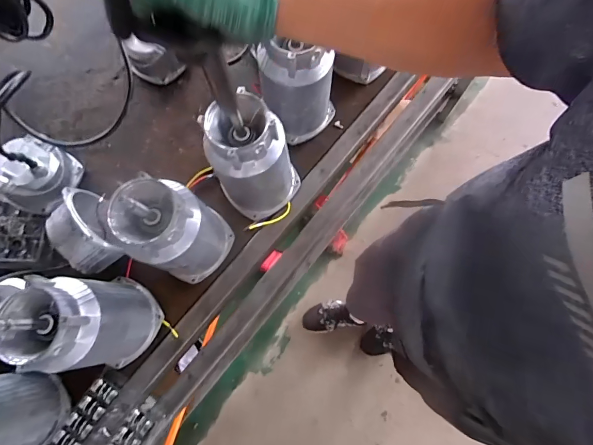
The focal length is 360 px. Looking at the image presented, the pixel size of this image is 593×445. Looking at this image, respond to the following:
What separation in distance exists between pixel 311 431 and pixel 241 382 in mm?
314

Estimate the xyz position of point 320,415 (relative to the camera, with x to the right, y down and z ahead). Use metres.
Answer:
(0.091, 0.720, 1.339)

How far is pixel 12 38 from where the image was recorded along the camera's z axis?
0.421 metres

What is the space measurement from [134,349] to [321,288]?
0.931m

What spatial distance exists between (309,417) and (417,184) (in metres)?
1.047

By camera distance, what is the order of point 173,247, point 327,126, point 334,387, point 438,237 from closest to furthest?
1. point 438,237
2. point 173,247
3. point 327,126
4. point 334,387

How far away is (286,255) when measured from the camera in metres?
0.663

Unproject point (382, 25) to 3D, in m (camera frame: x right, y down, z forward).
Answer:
(0.078, -0.179, 0.327)

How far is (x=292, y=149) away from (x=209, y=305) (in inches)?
13.62

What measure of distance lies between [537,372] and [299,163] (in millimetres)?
558

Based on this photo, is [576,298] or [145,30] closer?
[576,298]

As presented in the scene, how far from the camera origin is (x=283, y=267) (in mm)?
659

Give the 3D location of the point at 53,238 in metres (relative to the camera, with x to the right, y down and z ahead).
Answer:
(-0.380, 0.025, 0.562)

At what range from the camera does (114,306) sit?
50.8 cm

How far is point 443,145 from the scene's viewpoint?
1597 millimetres

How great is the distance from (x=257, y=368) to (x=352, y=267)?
539 mm

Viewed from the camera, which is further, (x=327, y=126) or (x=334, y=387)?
(x=334, y=387)

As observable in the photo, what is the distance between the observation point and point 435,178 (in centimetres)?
160.1

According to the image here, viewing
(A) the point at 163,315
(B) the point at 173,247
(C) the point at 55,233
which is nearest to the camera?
(B) the point at 173,247

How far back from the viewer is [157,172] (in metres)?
0.716

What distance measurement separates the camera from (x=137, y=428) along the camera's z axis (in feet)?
1.875

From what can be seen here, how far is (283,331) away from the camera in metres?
1.421

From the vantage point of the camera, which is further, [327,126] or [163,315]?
[327,126]
